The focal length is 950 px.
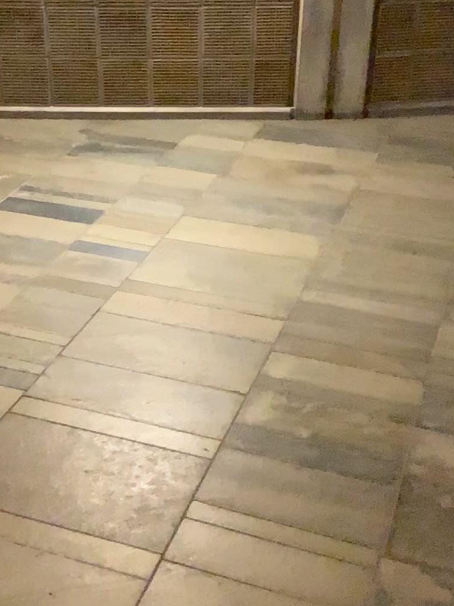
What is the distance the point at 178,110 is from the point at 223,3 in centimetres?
57

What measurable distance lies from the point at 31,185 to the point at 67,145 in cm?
48

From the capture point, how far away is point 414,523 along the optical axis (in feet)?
7.43

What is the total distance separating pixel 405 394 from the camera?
273 cm

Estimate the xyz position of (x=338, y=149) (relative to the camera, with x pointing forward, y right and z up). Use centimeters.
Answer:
(441, 52, 71)

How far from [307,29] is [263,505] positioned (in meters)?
2.90

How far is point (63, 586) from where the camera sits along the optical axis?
81.3 inches

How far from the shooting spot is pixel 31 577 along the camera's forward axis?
2.08 metres

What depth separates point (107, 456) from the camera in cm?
246

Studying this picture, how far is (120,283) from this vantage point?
3257 mm

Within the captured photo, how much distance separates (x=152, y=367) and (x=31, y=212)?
48.5 inches

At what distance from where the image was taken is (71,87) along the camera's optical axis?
472 cm

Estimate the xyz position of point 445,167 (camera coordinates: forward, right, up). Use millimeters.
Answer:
(4252, 969, 603)

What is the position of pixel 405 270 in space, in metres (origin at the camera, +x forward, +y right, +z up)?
(3.39, 0.63, 0.12)

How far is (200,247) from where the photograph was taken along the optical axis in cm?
351

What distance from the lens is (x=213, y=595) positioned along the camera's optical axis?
2.06 meters
